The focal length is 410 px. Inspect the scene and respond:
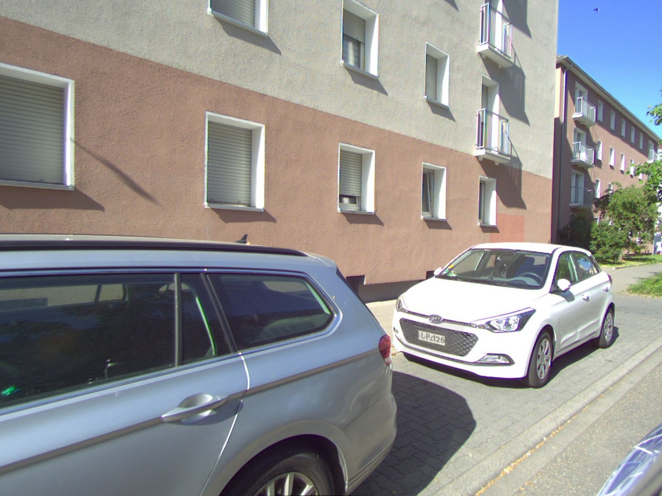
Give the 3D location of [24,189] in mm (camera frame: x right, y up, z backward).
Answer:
(-3591, 665, -4691)

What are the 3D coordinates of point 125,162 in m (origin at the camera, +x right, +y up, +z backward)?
(-2.77, 1.11, -5.43)

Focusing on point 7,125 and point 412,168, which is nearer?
point 7,125

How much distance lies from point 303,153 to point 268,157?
2.60 ft

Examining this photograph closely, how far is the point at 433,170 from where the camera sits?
35.8ft

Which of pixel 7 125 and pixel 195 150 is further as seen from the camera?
pixel 195 150

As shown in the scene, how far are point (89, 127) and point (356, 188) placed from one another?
532 cm

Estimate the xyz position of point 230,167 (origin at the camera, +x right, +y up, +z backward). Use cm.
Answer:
(-170, 131, -689)

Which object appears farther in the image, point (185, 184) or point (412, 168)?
point (412, 168)

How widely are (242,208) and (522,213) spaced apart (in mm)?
10652

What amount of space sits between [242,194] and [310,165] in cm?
141

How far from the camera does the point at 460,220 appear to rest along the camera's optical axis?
11.3 m

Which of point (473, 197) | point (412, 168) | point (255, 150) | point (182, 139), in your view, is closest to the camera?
point (182, 139)

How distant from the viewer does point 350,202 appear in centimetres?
895

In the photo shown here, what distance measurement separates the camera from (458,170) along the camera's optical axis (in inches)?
438

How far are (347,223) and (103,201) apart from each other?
4533 millimetres

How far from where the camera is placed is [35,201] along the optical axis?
4775mm

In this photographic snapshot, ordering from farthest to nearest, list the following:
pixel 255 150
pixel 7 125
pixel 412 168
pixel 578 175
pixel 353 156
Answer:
pixel 578 175, pixel 412 168, pixel 353 156, pixel 255 150, pixel 7 125

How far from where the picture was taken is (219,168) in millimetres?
6727

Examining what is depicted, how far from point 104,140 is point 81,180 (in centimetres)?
58

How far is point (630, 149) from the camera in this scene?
3640 cm

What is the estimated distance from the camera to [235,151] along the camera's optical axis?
6.94 metres

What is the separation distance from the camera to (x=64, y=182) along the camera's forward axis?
205 inches
